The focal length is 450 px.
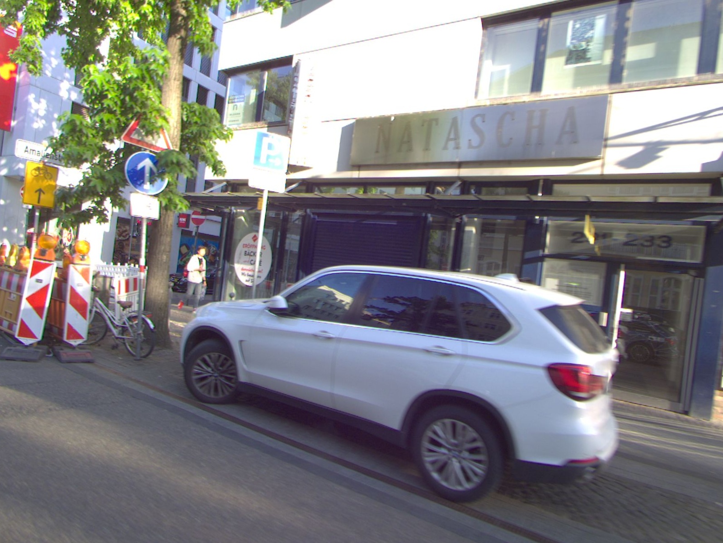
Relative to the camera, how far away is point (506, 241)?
39.1ft

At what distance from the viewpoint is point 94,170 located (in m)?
6.75

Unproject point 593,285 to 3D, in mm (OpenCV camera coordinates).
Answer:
(4060, 241, 7851)

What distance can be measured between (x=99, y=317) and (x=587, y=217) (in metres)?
8.00

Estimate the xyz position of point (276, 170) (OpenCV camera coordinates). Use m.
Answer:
(-1.53, -1.74, 8.04)

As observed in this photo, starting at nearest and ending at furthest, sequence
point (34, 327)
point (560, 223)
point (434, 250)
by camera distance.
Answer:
point (34, 327), point (560, 223), point (434, 250)

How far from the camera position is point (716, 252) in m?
6.93

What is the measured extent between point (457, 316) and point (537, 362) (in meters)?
0.70

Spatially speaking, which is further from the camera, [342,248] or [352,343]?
[342,248]

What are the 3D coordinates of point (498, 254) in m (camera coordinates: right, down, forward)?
(3.62, -0.42, 11.81)

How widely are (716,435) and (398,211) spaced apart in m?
6.14

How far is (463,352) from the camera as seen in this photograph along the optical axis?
3.51m

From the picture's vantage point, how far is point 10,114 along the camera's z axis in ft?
61.7

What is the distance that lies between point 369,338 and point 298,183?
319 inches

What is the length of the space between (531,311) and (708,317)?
5.33 meters

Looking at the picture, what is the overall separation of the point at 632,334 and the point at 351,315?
16.2m

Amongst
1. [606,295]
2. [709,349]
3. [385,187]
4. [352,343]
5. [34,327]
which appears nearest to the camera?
[352,343]

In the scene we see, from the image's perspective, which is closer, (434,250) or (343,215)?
(343,215)

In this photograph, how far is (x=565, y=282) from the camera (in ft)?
26.5

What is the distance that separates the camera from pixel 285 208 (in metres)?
10.6

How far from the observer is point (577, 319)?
3.48 meters

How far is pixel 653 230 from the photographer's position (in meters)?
8.68

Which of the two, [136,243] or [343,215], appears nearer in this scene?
[343,215]
